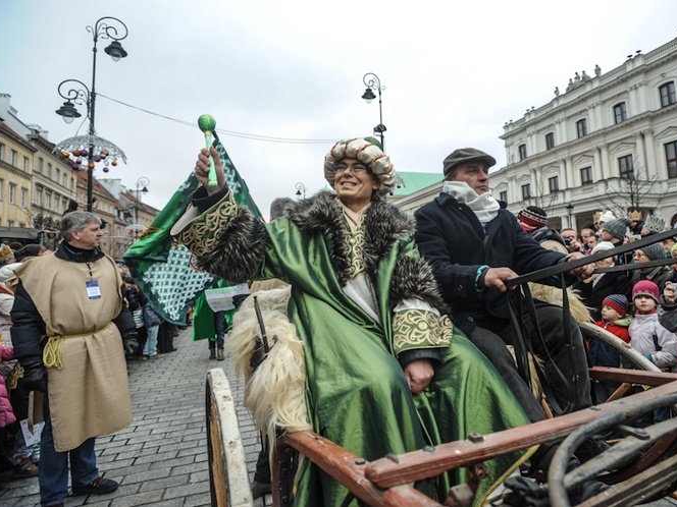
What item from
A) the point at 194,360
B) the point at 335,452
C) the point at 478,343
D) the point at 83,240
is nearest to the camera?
the point at 335,452

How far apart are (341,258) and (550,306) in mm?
1153

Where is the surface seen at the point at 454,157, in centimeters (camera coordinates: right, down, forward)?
(72, -60, 257)

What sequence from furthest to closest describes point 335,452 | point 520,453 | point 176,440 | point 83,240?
point 176,440, point 83,240, point 520,453, point 335,452

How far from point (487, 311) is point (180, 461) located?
290 centimetres

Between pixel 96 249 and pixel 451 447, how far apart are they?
3136 mm

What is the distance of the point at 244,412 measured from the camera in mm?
4834

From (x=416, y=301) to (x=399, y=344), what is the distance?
0.81ft

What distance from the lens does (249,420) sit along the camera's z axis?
456cm

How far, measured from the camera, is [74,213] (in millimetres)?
3030

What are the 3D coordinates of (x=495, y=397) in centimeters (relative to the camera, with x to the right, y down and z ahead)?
(60, 55, 157)

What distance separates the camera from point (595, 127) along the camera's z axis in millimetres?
32890

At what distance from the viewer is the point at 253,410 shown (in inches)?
65.9

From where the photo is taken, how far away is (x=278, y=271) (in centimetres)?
211

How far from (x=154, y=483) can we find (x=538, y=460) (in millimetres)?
2842

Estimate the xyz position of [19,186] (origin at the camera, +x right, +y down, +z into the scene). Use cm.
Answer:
(-2836, -595, 3656)

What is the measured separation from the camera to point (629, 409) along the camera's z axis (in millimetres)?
1030

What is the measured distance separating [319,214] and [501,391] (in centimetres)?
115

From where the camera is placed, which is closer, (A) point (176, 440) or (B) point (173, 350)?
(A) point (176, 440)

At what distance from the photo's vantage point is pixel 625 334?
3.90m

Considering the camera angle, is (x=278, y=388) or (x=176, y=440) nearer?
(x=278, y=388)

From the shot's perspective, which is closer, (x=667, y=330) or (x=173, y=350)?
(x=667, y=330)

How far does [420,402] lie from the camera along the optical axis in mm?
1716
